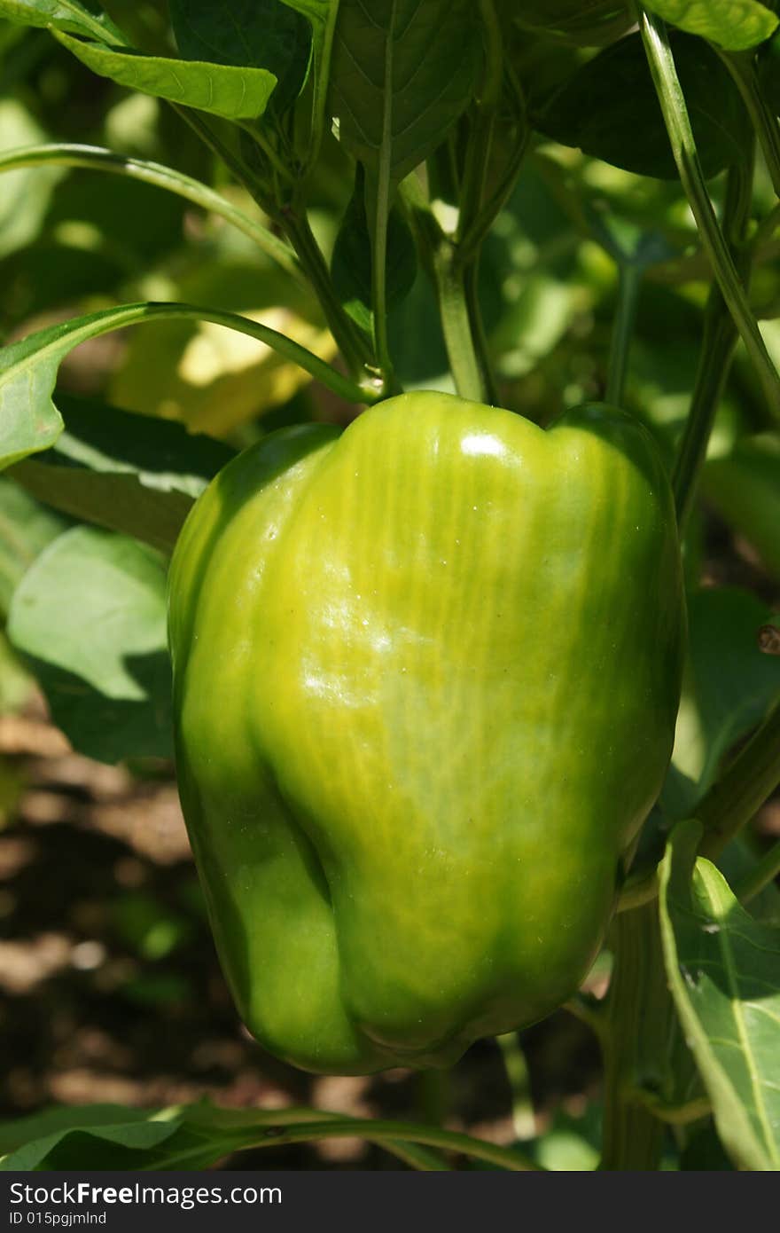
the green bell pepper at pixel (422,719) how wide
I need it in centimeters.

7.2

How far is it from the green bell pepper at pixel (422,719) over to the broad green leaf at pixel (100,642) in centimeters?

14.0

